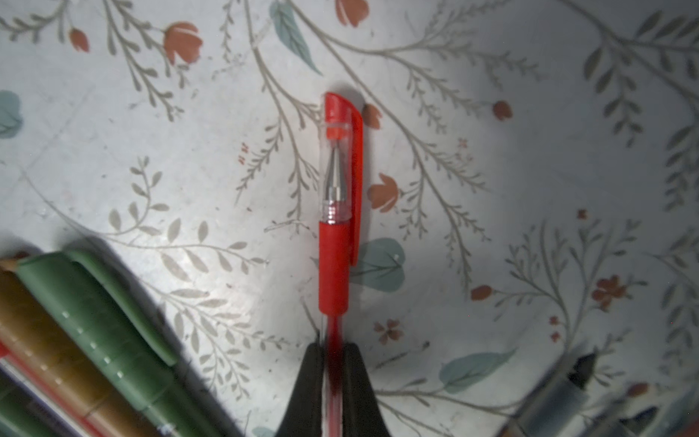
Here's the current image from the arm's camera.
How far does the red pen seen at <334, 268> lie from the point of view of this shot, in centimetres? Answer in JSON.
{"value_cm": 8.3}
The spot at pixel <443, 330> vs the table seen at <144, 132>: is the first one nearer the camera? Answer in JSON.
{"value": false}
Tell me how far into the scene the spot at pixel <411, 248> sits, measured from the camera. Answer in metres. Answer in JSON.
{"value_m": 0.093}
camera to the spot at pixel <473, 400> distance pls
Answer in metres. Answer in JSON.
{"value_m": 0.108}
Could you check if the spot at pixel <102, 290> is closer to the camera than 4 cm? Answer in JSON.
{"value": false}
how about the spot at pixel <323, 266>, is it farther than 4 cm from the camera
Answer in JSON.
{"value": true}
